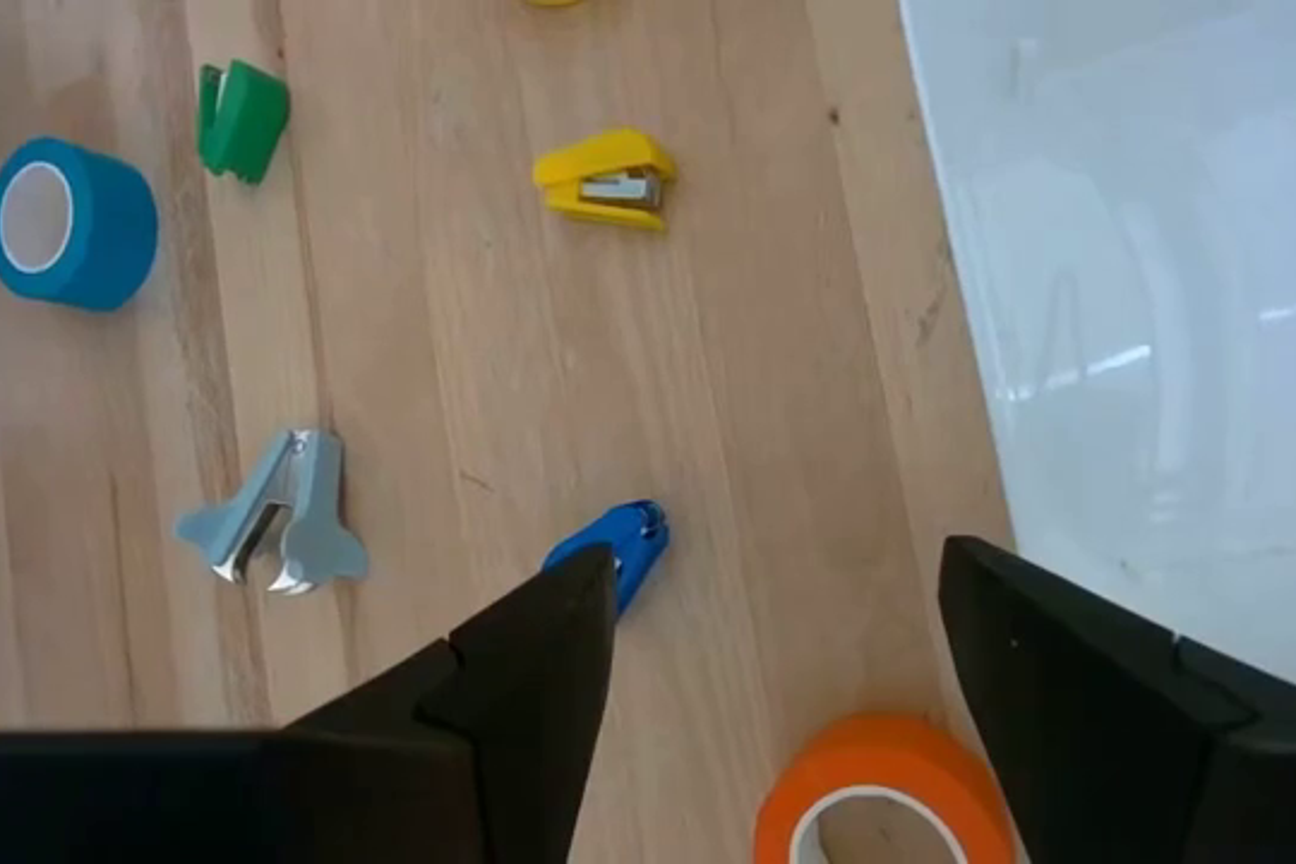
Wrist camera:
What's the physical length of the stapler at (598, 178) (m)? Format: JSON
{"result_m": 0.038}

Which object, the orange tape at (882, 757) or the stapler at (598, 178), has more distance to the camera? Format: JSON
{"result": "stapler"}

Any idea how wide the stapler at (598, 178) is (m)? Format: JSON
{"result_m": 0.025}

